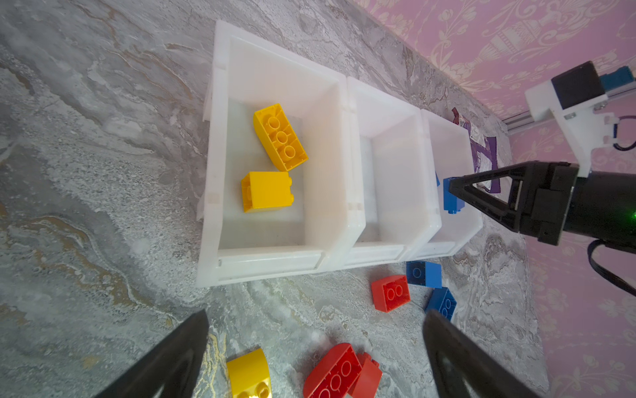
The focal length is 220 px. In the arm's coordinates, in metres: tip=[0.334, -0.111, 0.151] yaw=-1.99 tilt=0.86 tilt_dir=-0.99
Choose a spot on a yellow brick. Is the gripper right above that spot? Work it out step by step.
Yellow brick: at (248, 370)
Where the gripper would land: (233, 283)
Error right in the picture ≈ 0.014 m
Error up in the picture ≈ -0.066 m
Picture right, in the arm's axes = (cos(yaw), sin(yaw)) = (cos(-1.99), sin(-1.99)) = (-0.407, -0.913)
Picture up, in the arm's axes = (-sin(yaw), cos(yaw)) = (0.913, -0.407)
Move = error right * picture right + error up * picture up = 0.014 * (-0.407, -0.913) + (-0.066) * (0.913, -0.407) = (-0.066, 0.014) m
Goal = tip + move = (0.334, -0.111) + (-0.066, 0.014) = (0.268, -0.097) m
Distance to move = sqrt((-0.066)^2 + 0.014^2) = 0.067 m
Lined up (within 0.02 m)? 0.067 >= 0.02, so no
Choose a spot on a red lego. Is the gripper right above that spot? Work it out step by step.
Red lego: at (389, 289)
Where the gripper would land: (233, 283)
Error right in the picture ≈ 0.188 m
Error up in the picture ≈ -0.018 m
Picture right, in the arm's axes = (cos(yaw), sin(yaw)) = (cos(-1.99), sin(-1.99)) = (-0.407, -0.913)
Picture up, in the arm's axes = (-sin(yaw), cos(yaw)) = (0.913, -0.407)
Move = error right * picture right + error up * picture up = 0.188 * (-0.407, -0.913) + (-0.018) * (0.913, -0.407) = (-0.093, -0.164) m
Goal = tip + move = (0.334, -0.111) + (-0.093, -0.164) = (0.241, -0.275) m
Distance to move = sqrt((-0.093)^2 + (-0.164)^2) = 0.189 m
Lined up (within 0.02 m)? 0.189 >= 0.02, so no
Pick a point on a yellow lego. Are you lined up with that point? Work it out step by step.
Yellow lego: at (275, 131)
Where the gripper would land: (233, 283)
Error right in the picture ≈ 0.026 m
Error up in the picture ≈ 0.142 m
Picture right, in the arm's axes = (cos(yaw), sin(yaw)) = (cos(-1.99), sin(-1.99)) = (-0.407, -0.913)
Picture up, in the arm's axes = (-sin(yaw), cos(yaw)) = (0.913, -0.407)
Move = error right * picture right + error up * picture up = 0.026 * (-0.407, -0.913) + 0.142 * (0.913, -0.407) = (0.119, -0.082) m
Goal = tip + move = (0.334, -0.111) + (0.119, -0.082) = (0.453, -0.193) m
Distance to move = sqrt(0.119^2 + (-0.082)^2) = 0.145 m
Lined up (within 0.02 m)? 0.145 >= 0.02, so no
